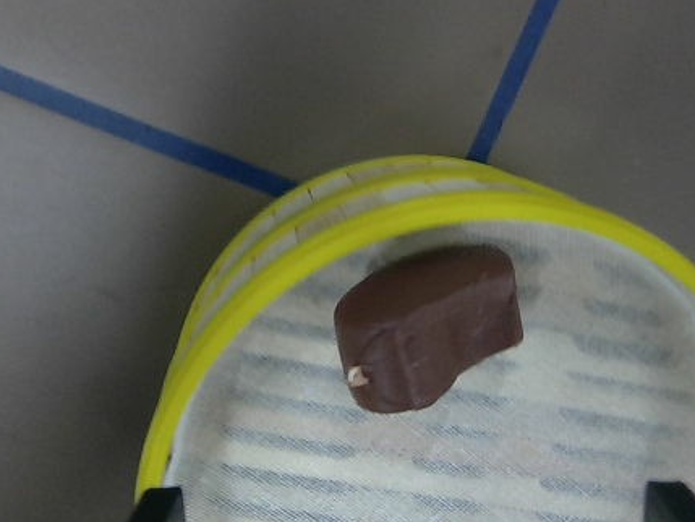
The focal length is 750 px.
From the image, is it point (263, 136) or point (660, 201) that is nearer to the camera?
point (263, 136)

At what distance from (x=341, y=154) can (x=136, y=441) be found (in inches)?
6.48

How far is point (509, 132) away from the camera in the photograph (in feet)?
1.114

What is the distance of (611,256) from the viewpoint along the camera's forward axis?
26.3 cm

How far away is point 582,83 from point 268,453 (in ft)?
0.697

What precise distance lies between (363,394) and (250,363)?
0.047 m

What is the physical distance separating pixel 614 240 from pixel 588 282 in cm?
2.9

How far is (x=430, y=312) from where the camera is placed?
228 millimetres

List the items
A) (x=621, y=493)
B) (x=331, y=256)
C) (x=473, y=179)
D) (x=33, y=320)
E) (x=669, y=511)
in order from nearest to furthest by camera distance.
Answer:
(x=669, y=511)
(x=331, y=256)
(x=473, y=179)
(x=621, y=493)
(x=33, y=320)

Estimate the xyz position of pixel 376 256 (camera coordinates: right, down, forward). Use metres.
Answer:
(0.010, -0.001, 0.253)

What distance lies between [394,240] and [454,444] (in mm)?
81

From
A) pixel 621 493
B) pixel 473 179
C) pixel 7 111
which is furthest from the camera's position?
pixel 7 111

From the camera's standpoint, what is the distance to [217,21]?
1.037ft

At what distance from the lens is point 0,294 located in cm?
33.4

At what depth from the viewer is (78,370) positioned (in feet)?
1.133

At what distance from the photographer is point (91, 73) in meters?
0.316

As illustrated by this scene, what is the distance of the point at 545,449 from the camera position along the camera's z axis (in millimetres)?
282

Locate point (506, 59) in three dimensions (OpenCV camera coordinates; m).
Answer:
(0.071, -0.090, 0.332)

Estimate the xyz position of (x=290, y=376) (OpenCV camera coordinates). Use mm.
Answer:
(-20, 40, 264)

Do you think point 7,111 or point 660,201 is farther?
point 660,201

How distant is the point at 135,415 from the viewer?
353 millimetres

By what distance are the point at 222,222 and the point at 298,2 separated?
10.2 cm

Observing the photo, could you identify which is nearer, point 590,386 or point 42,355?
point 590,386
